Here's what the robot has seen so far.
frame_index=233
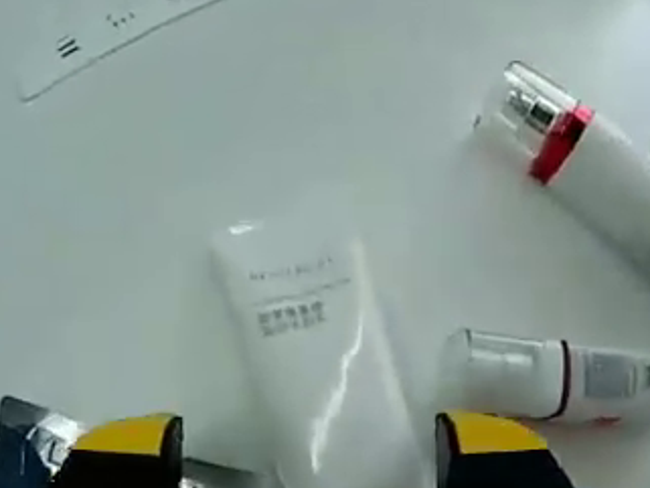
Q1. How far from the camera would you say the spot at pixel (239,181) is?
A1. I'd say 19 cm.

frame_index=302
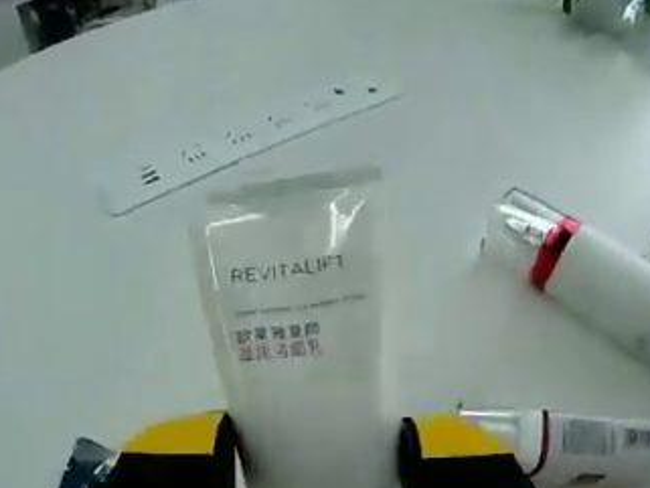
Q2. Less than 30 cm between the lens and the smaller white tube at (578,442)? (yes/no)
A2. yes

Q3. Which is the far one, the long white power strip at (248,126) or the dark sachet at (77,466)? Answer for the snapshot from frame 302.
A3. The long white power strip sits farther back.

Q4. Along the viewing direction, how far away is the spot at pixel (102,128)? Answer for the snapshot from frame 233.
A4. Its depth is about 19 cm.

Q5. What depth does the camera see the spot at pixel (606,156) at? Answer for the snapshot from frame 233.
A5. The depth is 16 cm.

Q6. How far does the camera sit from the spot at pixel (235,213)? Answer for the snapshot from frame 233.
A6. It's about 18 cm away.

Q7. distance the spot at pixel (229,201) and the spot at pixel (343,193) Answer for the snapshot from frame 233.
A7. Roughly 5 cm.

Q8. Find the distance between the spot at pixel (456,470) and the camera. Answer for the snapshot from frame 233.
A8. It's about 8 cm away.

